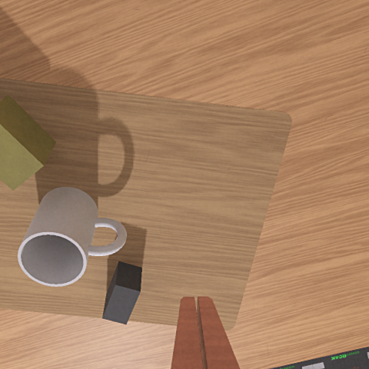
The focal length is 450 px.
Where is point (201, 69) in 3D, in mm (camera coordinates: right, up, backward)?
(16, 113, -438)

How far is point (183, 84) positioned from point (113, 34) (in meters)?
0.083

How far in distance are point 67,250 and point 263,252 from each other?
23.4 centimetres

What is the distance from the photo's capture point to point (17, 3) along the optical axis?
0.401 meters

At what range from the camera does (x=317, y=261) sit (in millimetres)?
558

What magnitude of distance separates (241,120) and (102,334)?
0.351 metres

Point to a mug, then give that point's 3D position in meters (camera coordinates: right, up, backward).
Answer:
[70,223], at (-0.113, -0.039, -0.439)

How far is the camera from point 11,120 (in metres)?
0.417

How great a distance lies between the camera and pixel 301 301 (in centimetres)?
58.9

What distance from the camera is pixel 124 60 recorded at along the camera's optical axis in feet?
1.413

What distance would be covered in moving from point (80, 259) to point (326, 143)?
28.9 cm

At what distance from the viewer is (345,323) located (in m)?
0.612

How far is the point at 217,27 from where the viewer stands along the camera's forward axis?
0.420 meters

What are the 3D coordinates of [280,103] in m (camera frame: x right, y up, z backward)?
(0.096, 0.082, -0.459)

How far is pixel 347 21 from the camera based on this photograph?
42.3cm

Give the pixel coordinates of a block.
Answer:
(9, 143)
